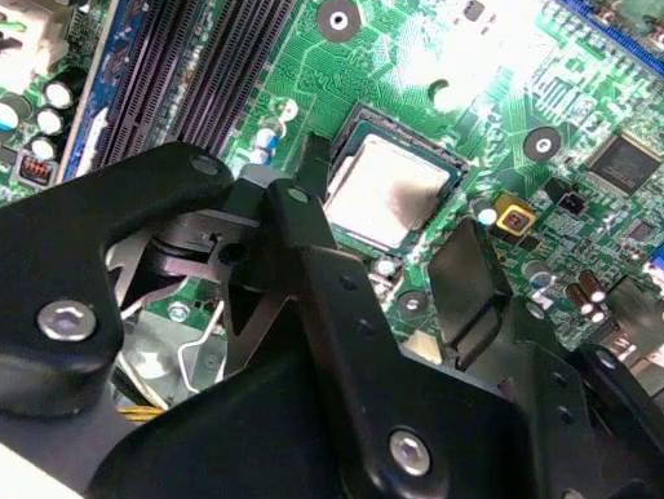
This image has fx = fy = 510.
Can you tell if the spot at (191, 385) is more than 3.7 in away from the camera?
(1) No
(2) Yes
2
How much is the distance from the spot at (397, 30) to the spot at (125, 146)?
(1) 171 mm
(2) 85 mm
2
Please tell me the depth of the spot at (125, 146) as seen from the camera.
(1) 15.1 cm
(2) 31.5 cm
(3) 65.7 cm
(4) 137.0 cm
1
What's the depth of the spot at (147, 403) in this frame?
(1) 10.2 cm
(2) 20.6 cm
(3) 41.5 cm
2
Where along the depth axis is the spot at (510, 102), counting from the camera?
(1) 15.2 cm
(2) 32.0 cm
1
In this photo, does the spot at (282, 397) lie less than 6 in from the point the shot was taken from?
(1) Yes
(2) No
1
